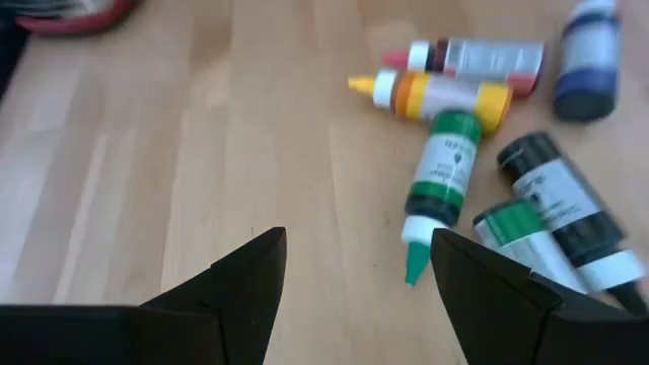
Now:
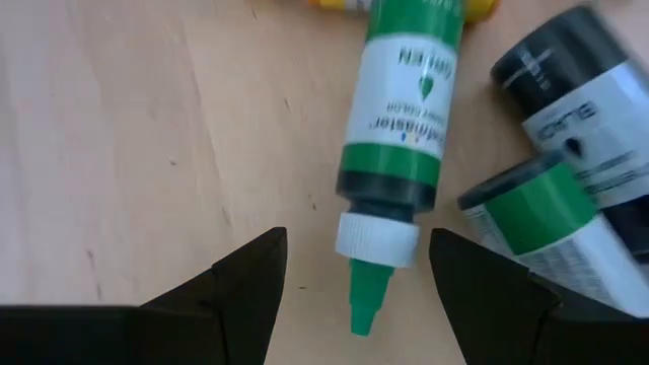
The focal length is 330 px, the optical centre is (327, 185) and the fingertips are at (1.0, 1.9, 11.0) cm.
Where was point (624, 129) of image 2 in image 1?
[558, 189]
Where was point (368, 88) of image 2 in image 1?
[427, 154]
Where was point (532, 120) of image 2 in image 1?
[516, 184]
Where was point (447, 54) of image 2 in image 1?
[471, 145]
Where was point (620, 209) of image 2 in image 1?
[559, 230]
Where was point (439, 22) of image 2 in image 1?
[468, 130]
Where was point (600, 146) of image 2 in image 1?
[547, 197]
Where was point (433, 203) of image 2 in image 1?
[457, 219]
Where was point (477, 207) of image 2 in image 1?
[481, 222]
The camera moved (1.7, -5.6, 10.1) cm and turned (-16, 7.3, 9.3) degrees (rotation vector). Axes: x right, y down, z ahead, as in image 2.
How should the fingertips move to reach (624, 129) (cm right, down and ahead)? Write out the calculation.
Match in image 1: (558, 189)
Lens distortion: small
Without the rotation = (558, 189) rotated by (16, -7.3, -9.3) degrees = (500, 64)
Shift in x = 500 - 624 = -124 px
Pixels from centre = 500 - 327 = 173 px
Depth = (focal length × move right - pixels from centre × move ahead) / shift = (330 × 1.7 - 173 × 10.1) / (-124) = (561 - 1747.3) / (-124) = -1186.3 / (-124) = 9.6 cm
Right of the camera ≈ 8.8 cm
Down from the camera ≈ -1.7 cm
Offset = (right, down, depth) - fingertips = (8.8, -1.7, 9.6) - (1.0, 1.9, 11.0) = (7.8, -3.6, -1.4) cm
Between the fingers? no
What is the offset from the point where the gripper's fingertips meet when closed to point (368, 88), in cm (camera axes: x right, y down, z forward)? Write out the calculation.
Match in image 1: (427, 154)
Lens distortion: small
Without the rotation = (427, 154) rotated by (16, -7.3, -9.3) degrees = (374, 45)
Shift in y = 45 - 88 = -43 px
Pixels from centre = 45 - 185 = -140 px
Depth = (focal length × move down - pixels from centre × move ahead) / shift = (330 × (-5.6) - (-140) × 10.1) / (-43) = (-1848 - (-1414)) / (-43) = -434 / (-43) = 10.1 cm
Right of the camera = (x - centre x) × depth / focal length = (368 - 327) × 10.1 / 330 = 1.3 cm
Down from the camera = (y - centre y) × depth / focal length = (88 - 185) × 10.1 / 330 = -3.0 cm
Offset = (right, down, depth) - fingertips = (1.3, -3.0, 10.1) - (1.0, 1.9, 11.0) = (0.3, -4.9, -0.9) cm
Between the fingers? no
